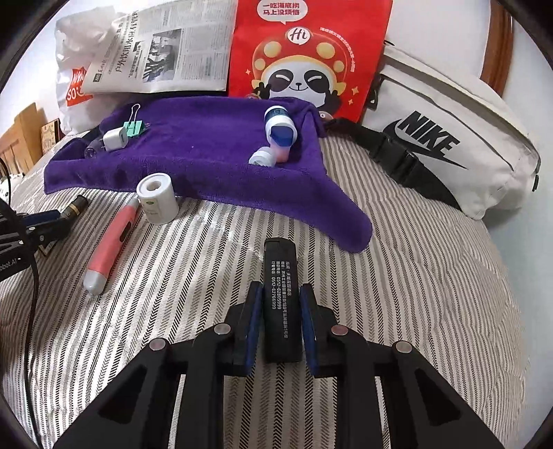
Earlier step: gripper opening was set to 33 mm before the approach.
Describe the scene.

A black gripper reaches over a striped cloth surface towards a slim dark object with small markings. Behind it are a purple cloth with small items on it, a white roll and a red and grey cylindrical object. Further back are a newspaper, a red package with a cartoon panda and a white bag with a black strap.

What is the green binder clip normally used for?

Holding papers together

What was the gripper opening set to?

33 mm

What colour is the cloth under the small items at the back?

The cloth is purple.

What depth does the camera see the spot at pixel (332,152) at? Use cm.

26.8 cm

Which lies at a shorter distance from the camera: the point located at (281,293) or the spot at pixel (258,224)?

the point located at (281,293)

